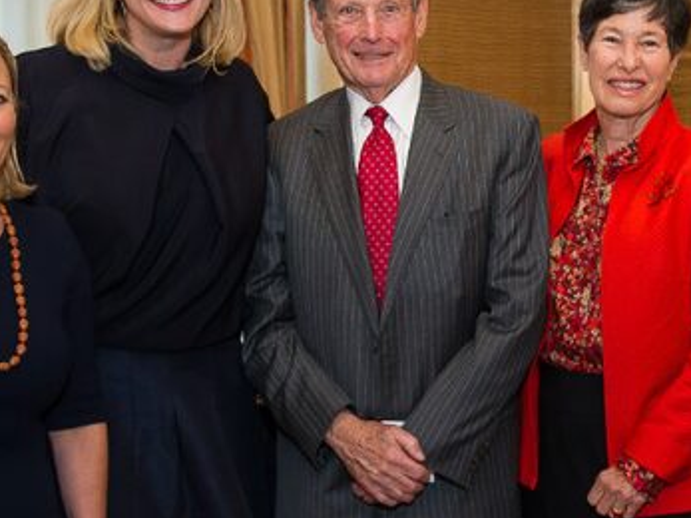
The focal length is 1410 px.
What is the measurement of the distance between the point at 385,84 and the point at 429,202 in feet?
0.72

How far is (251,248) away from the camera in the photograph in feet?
8.01

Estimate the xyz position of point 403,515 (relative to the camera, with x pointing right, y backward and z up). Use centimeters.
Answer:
(10, -232, -42)

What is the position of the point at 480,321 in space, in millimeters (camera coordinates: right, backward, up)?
(224, -2318, -104)

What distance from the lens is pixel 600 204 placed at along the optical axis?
7.79 feet

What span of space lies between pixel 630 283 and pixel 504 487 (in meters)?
0.41

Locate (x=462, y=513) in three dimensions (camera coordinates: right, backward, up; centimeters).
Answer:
(19, -231, -42)

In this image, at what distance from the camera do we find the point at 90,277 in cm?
220

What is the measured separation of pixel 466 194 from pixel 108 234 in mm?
582

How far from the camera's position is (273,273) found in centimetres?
244

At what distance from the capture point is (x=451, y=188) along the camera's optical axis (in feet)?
7.57

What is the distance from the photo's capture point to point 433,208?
7.54ft

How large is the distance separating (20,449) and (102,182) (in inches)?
19.6

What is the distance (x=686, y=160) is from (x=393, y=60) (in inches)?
20.1

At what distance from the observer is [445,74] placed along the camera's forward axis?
4.69 meters

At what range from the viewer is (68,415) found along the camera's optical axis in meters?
2.11

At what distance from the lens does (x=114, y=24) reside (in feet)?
7.94

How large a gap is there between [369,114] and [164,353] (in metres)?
0.53
